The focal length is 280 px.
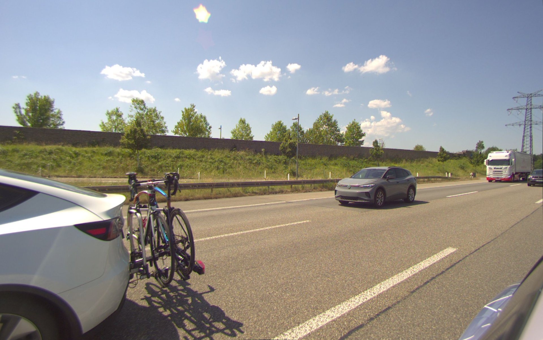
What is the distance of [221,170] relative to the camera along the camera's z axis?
3444 centimetres

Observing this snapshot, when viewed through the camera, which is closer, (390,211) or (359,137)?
(390,211)

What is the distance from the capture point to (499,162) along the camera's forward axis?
3637cm

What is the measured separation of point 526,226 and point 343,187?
19.0 ft

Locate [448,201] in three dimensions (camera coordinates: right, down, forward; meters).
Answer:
(8.40, 1.53, 13.07)

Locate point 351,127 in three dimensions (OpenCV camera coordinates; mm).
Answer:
(19224, -8582, 64491)

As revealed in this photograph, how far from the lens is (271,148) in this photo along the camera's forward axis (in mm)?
43241

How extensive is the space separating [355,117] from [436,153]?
879 inches

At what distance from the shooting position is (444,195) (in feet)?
52.1

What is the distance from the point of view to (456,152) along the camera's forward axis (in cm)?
7420

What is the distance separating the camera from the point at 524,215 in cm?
908

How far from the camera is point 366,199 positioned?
36.0 ft

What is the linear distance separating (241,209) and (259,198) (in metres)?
3.77

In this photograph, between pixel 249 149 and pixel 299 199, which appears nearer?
pixel 299 199

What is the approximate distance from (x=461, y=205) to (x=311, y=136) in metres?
40.7

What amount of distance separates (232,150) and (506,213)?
32700 millimetres

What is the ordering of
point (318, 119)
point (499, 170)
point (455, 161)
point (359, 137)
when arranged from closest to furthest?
point (499, 170), point (318, 119), point (359, 137), point (455, 161)

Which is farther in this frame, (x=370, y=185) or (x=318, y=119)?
(x=318, y=119)

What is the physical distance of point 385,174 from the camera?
38.0 ft

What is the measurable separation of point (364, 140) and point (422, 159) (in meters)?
13.1

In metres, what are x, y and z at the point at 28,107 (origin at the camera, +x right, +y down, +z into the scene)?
(-25.47, -6.01, 29.84)

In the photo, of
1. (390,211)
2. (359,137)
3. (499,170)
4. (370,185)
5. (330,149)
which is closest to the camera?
(390,211)

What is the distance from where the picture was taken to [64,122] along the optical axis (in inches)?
2000
